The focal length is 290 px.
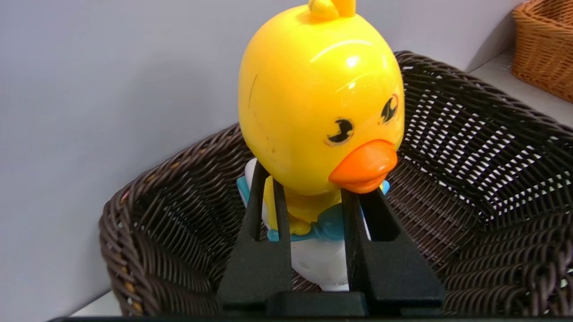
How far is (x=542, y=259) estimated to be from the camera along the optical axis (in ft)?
0.523

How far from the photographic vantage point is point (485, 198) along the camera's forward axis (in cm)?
25.8

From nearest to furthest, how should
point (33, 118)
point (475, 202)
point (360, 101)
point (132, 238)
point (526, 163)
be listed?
point (360, 101) → point (33, 118) → point (132, 238) → point (526, 163) → point (475, 202)

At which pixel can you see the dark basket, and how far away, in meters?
(492, 178), 0.251 meters

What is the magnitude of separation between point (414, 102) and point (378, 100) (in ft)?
0.712

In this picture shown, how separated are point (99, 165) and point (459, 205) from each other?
11.64 inches

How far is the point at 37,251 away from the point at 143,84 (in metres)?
0.128

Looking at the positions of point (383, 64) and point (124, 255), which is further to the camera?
point (124, 255)

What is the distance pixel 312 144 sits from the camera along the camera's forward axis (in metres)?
0.094

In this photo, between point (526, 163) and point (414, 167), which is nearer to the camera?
point (526, 163)

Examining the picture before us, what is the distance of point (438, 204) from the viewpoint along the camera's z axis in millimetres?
273

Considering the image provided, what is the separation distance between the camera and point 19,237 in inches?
6.63

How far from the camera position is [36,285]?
19.7 cm

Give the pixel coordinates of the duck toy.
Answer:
(313, 98)

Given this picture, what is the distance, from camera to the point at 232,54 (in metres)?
0.179

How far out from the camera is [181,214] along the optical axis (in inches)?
8.11

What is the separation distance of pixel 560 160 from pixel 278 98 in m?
0.234

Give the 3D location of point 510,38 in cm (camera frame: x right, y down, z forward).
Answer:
(34.2, -19.0, 43.6)

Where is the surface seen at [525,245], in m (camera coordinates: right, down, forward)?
(0.161, 0.055, 0.192)
